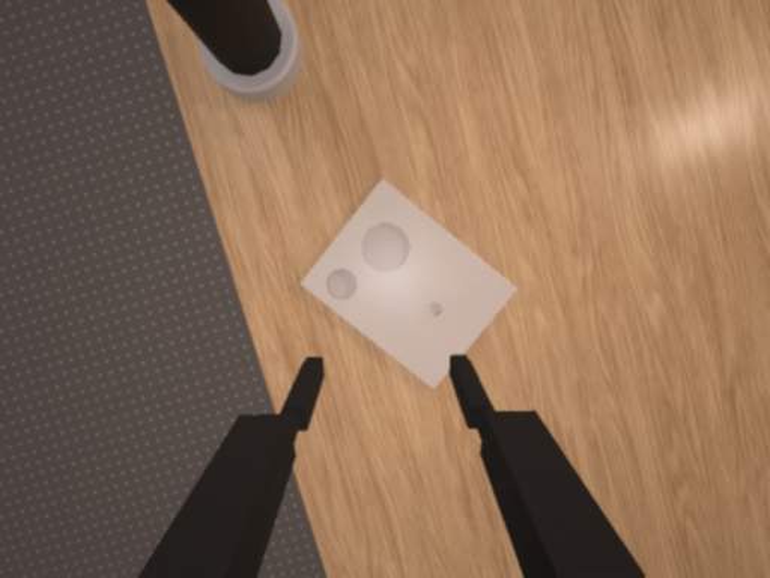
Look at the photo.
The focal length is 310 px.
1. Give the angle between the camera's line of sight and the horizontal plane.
86 deg
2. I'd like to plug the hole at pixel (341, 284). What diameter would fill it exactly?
0.030 meters
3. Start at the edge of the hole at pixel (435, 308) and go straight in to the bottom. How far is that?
0.005 meters
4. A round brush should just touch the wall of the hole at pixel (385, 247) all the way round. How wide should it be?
0.046 meters
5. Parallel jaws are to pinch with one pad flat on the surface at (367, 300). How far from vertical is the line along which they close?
0 deg
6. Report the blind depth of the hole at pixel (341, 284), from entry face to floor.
0.008 meters
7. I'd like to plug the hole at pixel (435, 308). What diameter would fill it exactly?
0.013 meters
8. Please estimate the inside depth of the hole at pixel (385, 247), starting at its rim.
0.004 meters
